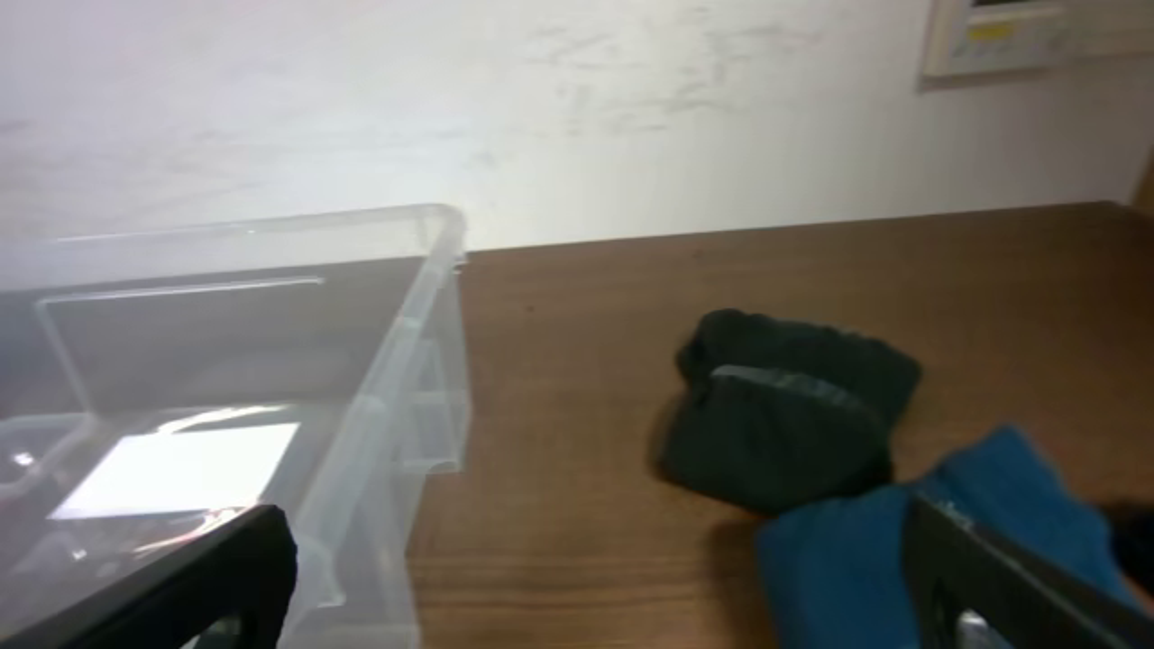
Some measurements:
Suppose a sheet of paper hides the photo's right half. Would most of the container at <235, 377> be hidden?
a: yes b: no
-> b
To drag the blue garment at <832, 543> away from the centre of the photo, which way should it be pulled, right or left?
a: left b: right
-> b
